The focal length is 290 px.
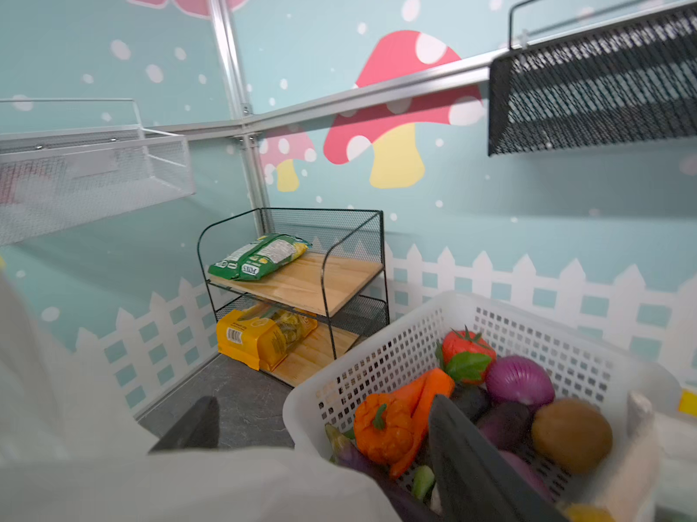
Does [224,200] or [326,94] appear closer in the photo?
[326,94]

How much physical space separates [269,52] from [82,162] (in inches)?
17.06

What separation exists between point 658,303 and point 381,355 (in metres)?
0.378

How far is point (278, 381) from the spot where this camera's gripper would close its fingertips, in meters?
0.464

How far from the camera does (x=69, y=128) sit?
0.393 m

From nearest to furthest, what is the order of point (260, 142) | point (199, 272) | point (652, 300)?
point (652, 300) → point (199, 272) → point (260, 142)

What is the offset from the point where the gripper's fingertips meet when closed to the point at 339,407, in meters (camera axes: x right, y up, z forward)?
(-0.005, -0.131, 0.291)

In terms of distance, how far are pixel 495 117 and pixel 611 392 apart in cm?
32.6

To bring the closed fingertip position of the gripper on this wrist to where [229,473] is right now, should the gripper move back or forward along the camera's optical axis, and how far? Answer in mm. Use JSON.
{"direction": "back", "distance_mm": 29}

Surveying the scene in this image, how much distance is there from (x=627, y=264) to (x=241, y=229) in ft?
2.316

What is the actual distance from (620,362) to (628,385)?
2.3cm

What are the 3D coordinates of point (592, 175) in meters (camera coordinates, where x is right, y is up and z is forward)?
(0.324, 0.109, 0.418)

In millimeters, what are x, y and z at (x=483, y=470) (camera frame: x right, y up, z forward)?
(29, -42, 67)

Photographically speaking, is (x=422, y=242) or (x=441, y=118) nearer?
(x=441, y=118)

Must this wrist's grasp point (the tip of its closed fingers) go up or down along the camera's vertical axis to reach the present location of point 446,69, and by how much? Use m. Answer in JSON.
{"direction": "up", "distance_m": 0.302}

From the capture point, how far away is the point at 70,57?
40.3 centimetres

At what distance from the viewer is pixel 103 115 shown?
0.444 meters

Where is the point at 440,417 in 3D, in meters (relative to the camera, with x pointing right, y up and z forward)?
(0.025, -0.040, 0.085)

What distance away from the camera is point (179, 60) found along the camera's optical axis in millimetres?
540

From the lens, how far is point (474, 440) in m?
0.076

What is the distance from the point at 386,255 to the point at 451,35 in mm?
363

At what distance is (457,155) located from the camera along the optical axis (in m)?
0.489

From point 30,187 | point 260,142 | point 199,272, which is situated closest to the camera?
point 30,187

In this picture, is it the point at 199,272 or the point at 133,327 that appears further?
the point at 199,272

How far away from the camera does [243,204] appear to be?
704 millimetres

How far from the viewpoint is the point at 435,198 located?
1.745 ft

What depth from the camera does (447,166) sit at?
0.503 meters
